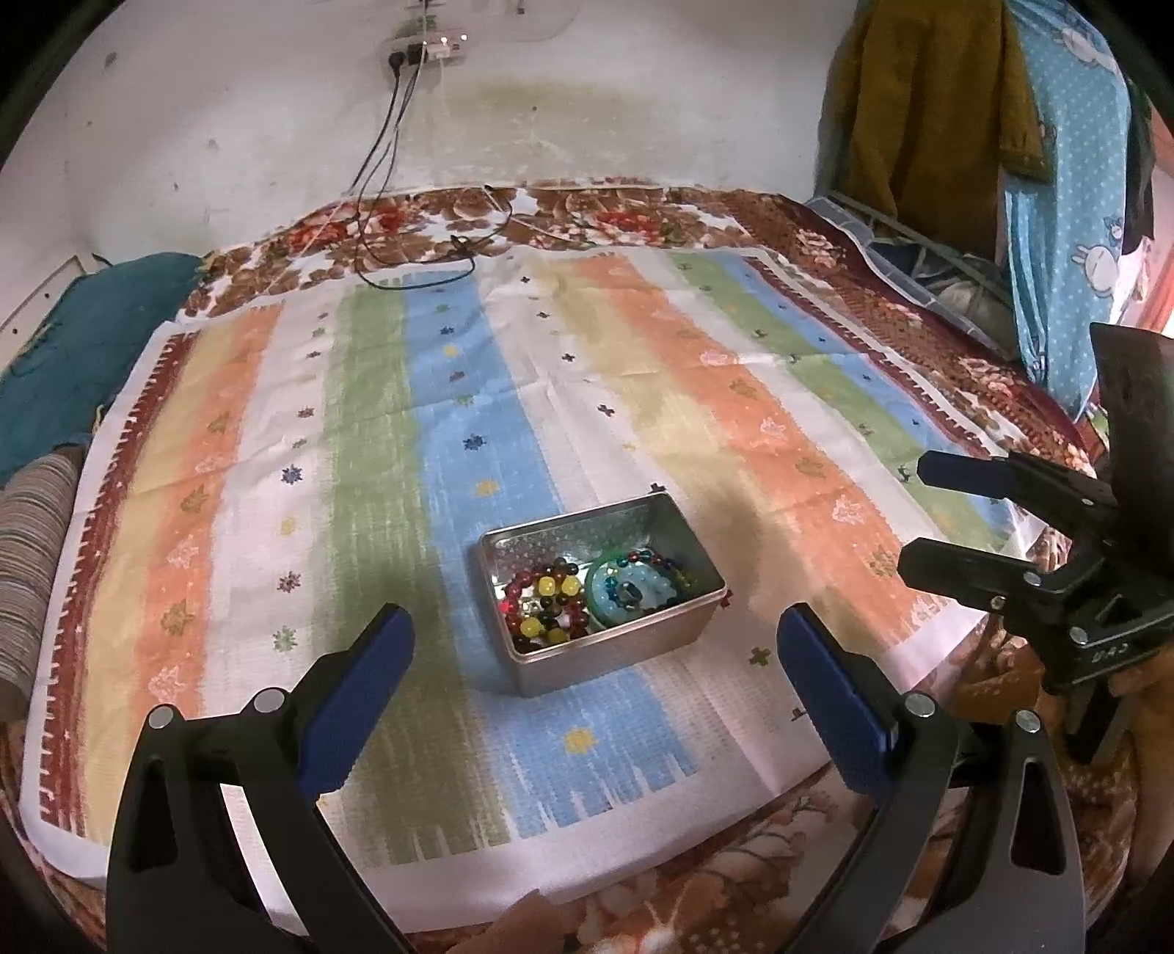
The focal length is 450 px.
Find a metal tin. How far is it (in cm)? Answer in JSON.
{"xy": [610, 665], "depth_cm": 27.6}
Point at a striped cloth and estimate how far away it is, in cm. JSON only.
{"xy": [661, 382], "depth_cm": 51.8}
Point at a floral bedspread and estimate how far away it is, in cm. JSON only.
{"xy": [602, 210], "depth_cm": 87.9}
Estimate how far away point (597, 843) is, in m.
0.20
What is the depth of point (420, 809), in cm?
20.2
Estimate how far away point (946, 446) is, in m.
0.52
